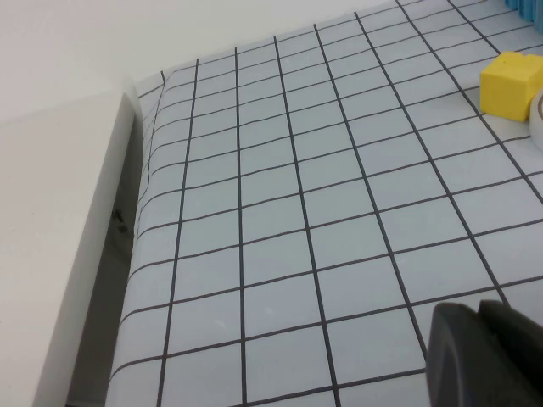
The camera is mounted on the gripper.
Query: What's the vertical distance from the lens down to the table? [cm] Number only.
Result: 24.0
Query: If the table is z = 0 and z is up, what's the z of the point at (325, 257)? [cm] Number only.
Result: 0.0
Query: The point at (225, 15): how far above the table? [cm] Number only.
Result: 4.0
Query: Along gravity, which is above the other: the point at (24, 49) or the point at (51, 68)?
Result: point at (24, 49)
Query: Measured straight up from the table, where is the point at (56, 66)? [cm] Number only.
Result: 4.3
